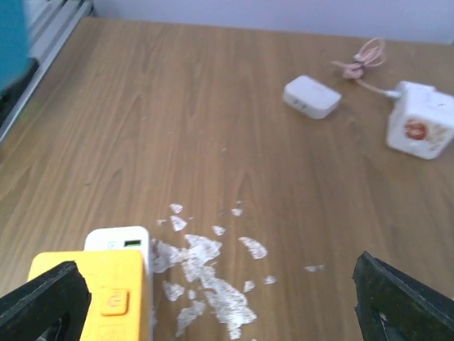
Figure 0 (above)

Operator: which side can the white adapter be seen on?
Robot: right
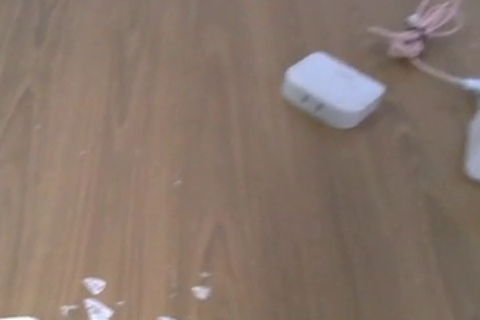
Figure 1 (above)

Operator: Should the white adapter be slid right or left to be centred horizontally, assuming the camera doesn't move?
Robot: left
